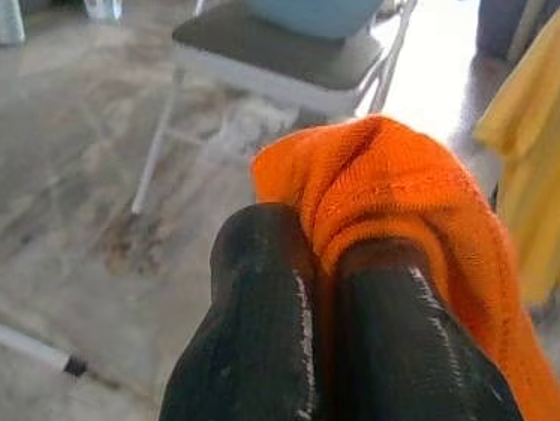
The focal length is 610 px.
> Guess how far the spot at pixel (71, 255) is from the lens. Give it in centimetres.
115.9cm
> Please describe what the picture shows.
Two dark gripper fingers are at an orange cloth, with a folding chair holding a blue-grey container behind it and a yellow cloth hanging to the right.
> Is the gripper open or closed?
Nearly closed
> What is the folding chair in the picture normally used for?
Sitting on
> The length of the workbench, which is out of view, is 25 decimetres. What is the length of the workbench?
The workbench is 25 decimetres long.
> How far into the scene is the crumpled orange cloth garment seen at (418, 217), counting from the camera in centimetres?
8.7cm
